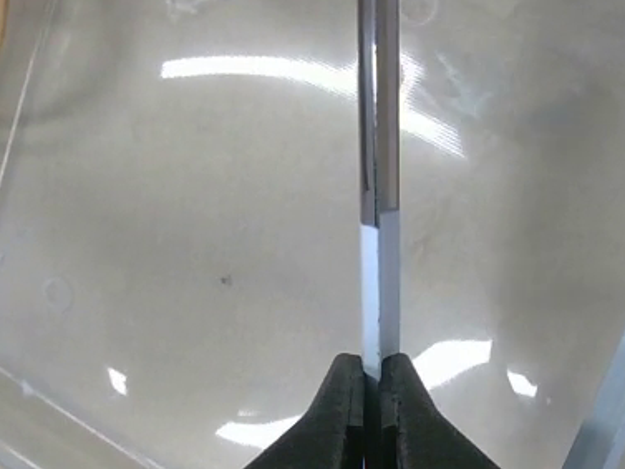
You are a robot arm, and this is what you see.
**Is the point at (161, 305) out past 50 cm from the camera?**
No.

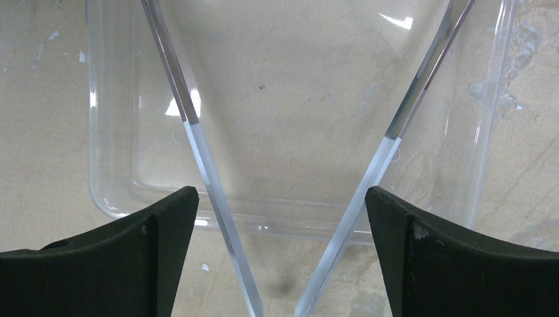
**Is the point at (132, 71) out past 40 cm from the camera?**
No.

